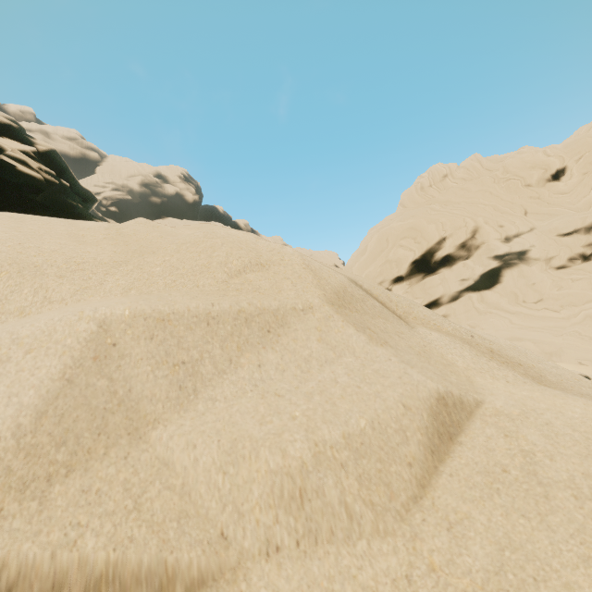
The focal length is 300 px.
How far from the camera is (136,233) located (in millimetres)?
1399

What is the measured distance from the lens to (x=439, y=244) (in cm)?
3183

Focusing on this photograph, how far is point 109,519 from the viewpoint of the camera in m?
0.38

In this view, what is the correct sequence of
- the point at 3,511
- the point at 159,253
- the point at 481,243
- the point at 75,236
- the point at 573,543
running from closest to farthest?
the point at 3,511
the point at 573,543
the point at 159,253
the point at 75,236
the point at 481,243

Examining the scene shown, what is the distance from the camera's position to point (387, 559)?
15.6 inches

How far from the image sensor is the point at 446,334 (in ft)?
3.52

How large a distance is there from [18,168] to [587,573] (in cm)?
1373

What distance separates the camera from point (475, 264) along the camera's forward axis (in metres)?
30.8

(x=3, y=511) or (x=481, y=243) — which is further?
(x=481, y=243)

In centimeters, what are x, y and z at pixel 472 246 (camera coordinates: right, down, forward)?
(1860, -522, 3125)

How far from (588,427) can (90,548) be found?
857mm

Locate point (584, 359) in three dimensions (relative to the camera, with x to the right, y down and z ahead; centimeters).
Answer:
(2056, 452, 2112)

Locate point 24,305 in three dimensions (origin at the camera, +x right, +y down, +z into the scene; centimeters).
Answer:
(-72, 3, 78)

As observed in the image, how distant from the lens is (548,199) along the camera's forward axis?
3550 cm

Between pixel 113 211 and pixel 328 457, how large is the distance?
7654 centimetres

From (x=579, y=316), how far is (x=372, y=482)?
3379 centimetres

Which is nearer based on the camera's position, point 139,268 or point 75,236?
point 139,268

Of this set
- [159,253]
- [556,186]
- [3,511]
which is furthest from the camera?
[556,186]

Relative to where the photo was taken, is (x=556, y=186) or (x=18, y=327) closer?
(x=18, y=327)

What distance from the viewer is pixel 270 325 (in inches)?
28.6

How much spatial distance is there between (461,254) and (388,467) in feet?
118

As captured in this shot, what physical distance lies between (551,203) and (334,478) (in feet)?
154

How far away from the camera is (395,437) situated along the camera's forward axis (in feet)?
1.69
